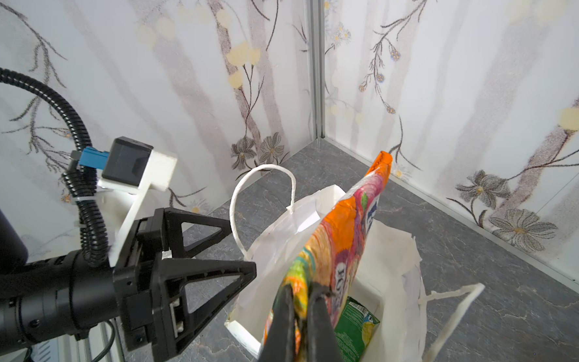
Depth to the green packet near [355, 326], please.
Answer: 14.7 inches.
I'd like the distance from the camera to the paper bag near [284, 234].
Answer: 12.2 inches.
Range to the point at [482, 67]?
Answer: 15.1 inches.
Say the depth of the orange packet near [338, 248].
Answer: 4.6 inches.
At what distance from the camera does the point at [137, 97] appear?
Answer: 17.2 inches.
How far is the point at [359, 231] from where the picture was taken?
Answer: 5.5 inches.
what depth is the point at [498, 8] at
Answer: 13.0 inches.
